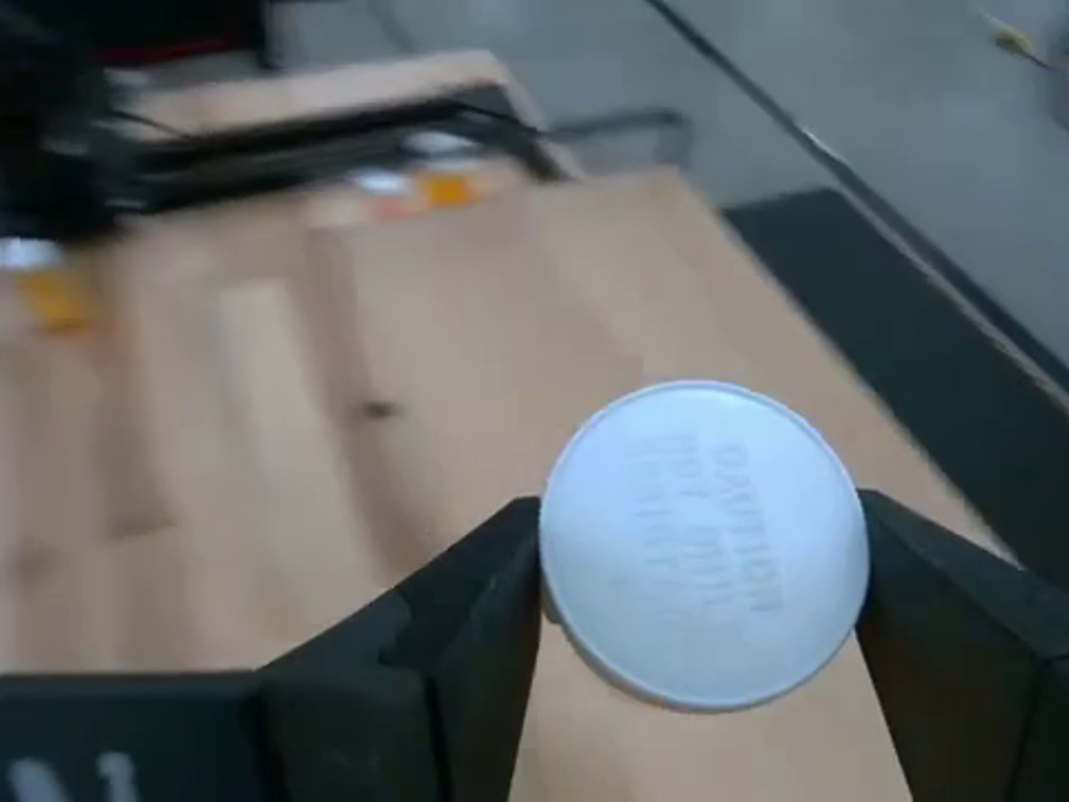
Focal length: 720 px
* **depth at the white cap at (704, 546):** 3.6 in
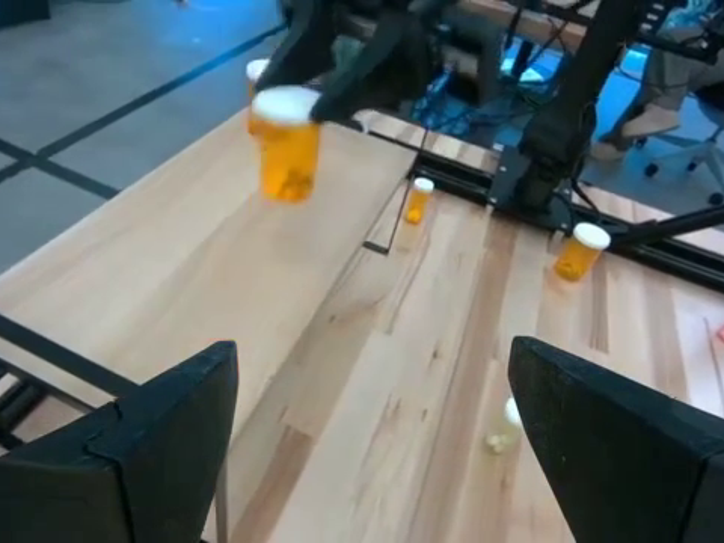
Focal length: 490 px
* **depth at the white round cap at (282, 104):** 11.9 in
